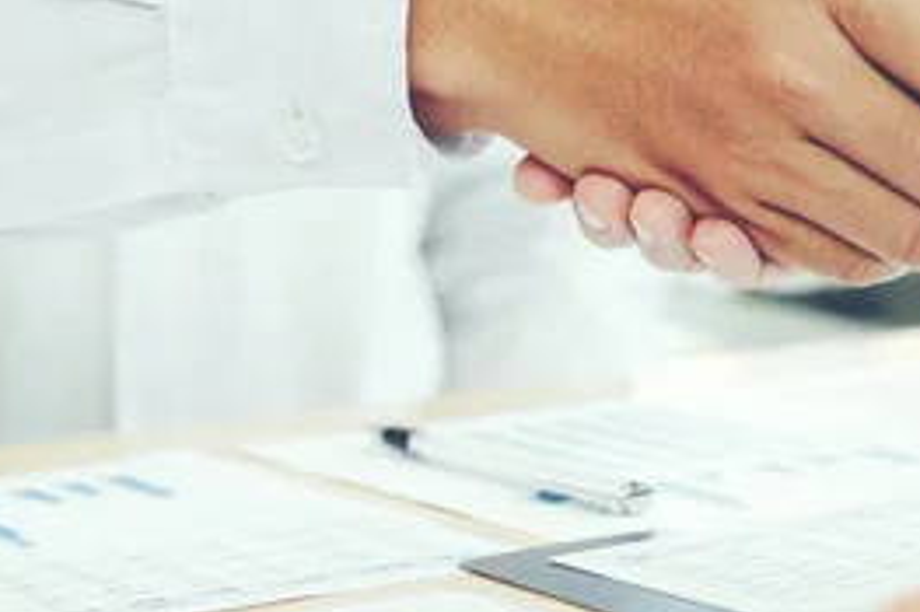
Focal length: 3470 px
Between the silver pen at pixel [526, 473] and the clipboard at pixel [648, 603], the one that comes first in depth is the clipboard.
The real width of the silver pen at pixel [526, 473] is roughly 0.009 m.
